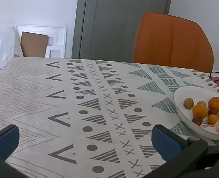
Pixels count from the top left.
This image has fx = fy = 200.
* **point <102, 118> vs point <90, 87> nearer:** Point <102, 118>.
* **nearer the camera, point <56, 57> or point <208, 19>:** Point <208, 19>.
* **depth reading for point <116, 85>:** 0.52 m.
* **point <125, 13> depth value:** 1.77 m.
* **point <112, 59> z distance from camera:** 1.96 m.
* **point <112, 59> → point <90, 87> length:** 1.49 m.
